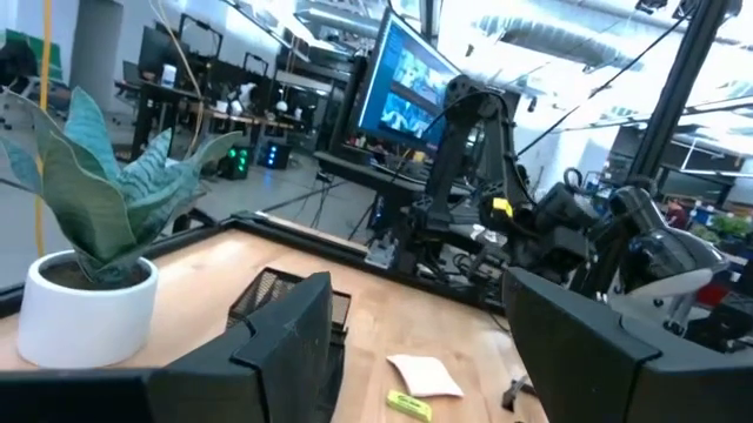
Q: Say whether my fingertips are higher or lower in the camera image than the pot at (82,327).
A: higher
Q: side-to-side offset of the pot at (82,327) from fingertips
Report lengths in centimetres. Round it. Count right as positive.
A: -26
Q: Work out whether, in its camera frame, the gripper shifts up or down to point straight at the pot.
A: down
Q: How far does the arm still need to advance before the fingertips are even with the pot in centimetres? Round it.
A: 17
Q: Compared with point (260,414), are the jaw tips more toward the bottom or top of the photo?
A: top
